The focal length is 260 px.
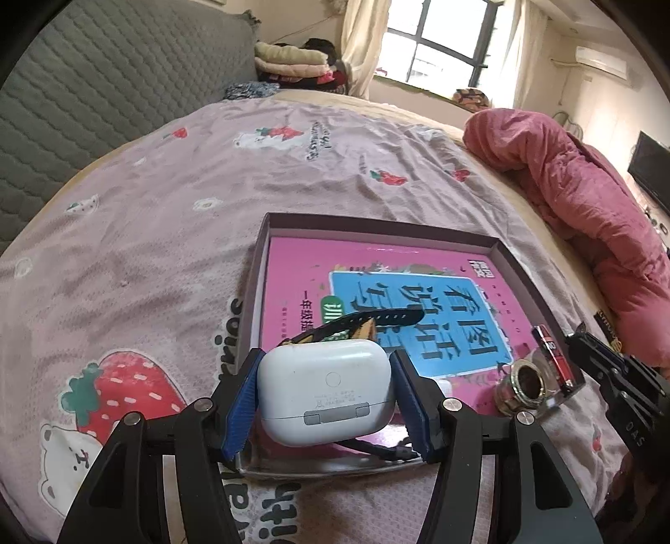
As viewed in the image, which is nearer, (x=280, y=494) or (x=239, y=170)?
(x=280, y=494)

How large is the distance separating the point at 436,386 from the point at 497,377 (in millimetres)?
151

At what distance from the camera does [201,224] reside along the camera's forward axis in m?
0.26

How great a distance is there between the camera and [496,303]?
250 mm

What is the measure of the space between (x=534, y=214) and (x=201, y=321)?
2.725 feet

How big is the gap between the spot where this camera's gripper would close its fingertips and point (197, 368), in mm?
100

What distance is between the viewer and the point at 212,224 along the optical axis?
26.1 centimetres

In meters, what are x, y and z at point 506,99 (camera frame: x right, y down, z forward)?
(2.046, -2.176, 1.865)

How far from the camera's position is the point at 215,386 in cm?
15.4

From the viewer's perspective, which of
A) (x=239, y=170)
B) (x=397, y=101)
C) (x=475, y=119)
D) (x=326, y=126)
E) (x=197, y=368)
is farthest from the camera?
(x=397, y=101)

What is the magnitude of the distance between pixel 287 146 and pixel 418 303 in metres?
0.41

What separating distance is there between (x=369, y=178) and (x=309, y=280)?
265 mm

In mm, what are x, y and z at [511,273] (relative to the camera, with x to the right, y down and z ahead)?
(232, -17, 274)

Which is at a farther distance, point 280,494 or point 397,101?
point 397,101

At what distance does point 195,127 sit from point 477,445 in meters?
0.70

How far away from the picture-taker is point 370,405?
3.79 inches

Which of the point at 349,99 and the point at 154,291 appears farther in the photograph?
the point at 349,99

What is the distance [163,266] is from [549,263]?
0.55 metres

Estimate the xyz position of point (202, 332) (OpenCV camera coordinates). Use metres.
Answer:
(-0.099, 0.035, 0.180)

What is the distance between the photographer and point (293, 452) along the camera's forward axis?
128 millimetres

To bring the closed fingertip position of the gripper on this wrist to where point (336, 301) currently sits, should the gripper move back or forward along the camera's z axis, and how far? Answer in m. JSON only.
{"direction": "forward", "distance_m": 0.090}

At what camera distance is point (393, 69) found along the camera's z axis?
92.08 inches

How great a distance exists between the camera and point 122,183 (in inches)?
11.36

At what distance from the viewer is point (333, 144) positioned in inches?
19.49

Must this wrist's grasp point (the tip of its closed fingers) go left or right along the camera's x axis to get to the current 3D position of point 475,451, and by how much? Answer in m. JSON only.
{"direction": "right", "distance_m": 0.040}

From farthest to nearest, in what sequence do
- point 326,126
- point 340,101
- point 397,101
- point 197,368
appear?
point 397,101, point 340,101, point 326,126, point 197,368

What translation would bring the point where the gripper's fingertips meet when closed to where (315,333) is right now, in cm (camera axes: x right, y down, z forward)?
(-1.0, -0.6, 3.1)
